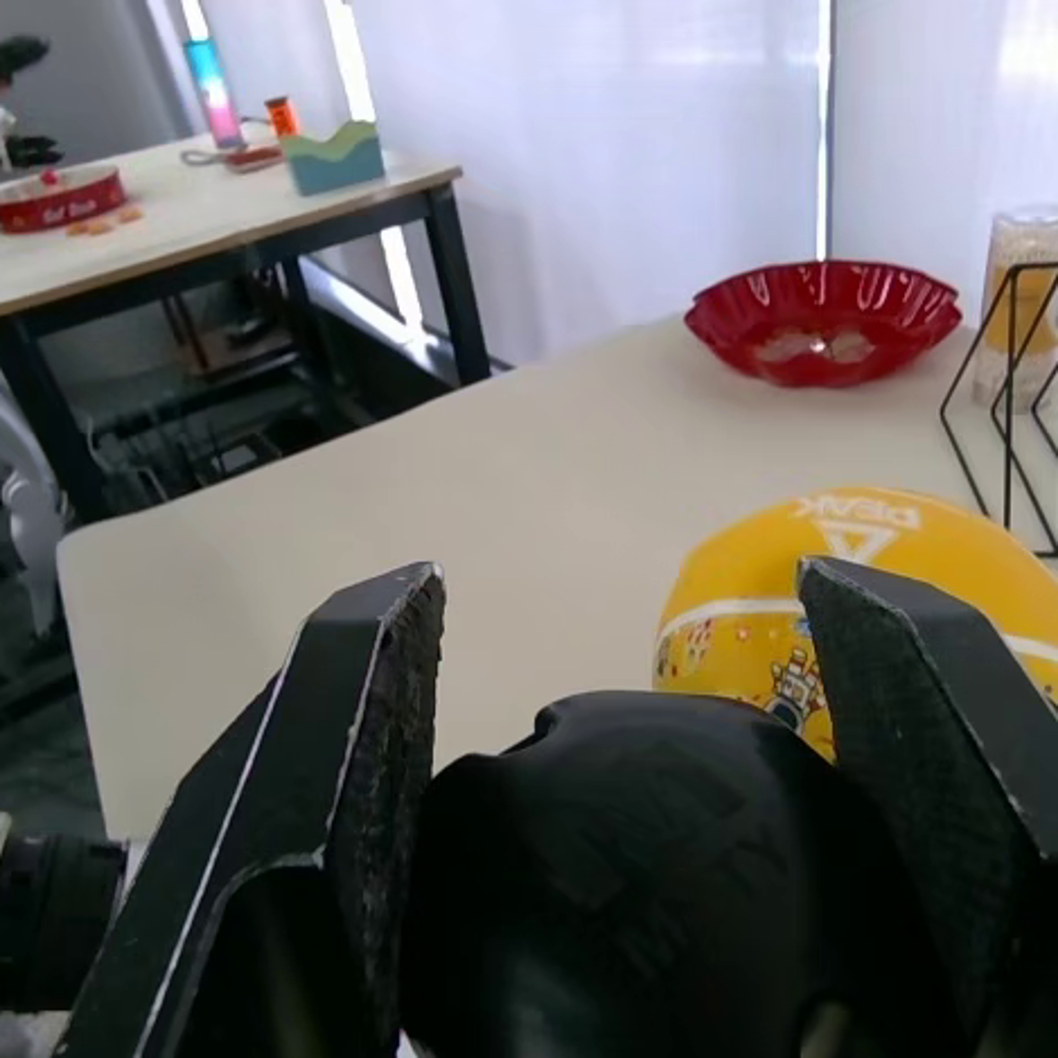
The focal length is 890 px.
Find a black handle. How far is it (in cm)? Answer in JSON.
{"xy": [646, 883], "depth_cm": 6.7}
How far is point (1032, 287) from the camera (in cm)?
60.1
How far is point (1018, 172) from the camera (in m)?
0.767
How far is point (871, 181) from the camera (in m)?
0.910
